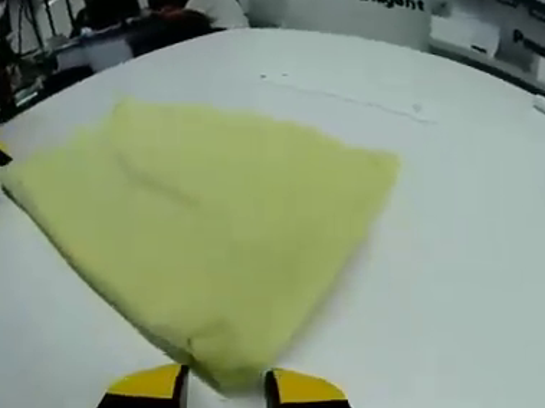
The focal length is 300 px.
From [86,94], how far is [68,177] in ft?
1.163

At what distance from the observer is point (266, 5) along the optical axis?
6.223 feet

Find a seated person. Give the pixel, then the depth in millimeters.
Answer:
(212, 0), 1722 millimeters

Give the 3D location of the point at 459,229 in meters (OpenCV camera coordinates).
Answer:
(0.136, 0.014, 0.189)

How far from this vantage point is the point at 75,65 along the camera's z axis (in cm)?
201.2

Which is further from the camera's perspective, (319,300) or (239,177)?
(239,177)

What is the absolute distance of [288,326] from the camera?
0.132 meters

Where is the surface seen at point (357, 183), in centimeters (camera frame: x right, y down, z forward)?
(6.1, -1.5, 21.2)

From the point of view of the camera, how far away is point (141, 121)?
0.315 metres

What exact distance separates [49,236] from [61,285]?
0.057 m

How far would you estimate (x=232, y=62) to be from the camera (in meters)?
0.541

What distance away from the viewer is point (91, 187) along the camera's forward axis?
0.728ft

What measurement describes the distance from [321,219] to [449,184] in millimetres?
135

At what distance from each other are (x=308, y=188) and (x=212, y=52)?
58.2cm

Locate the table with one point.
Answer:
(491, 302)

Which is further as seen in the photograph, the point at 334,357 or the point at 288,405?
the point at 334,357

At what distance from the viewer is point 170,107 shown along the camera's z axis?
0.345 metres

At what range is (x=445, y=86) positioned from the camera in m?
0.473

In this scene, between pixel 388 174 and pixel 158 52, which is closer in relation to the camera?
pixel 388 174

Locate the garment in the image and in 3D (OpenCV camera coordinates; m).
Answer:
(204, 223), at (-0.040, 0.011, 0.176)
